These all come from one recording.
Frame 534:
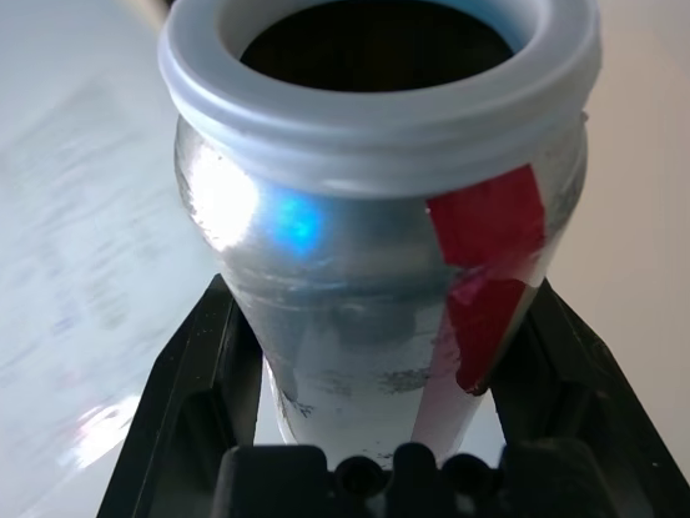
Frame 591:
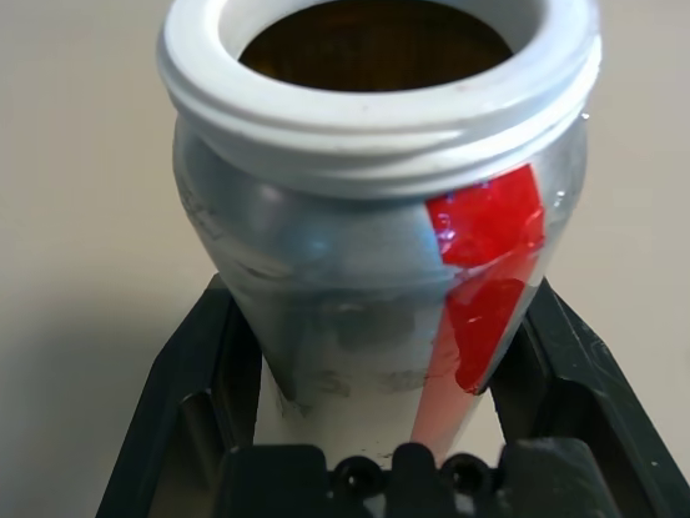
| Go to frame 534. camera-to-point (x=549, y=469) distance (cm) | 6 |
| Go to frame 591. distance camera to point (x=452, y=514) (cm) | 6 |
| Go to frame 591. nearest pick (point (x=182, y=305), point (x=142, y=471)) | point (x=142, y=471) |
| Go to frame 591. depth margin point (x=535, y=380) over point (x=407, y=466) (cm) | 2 |
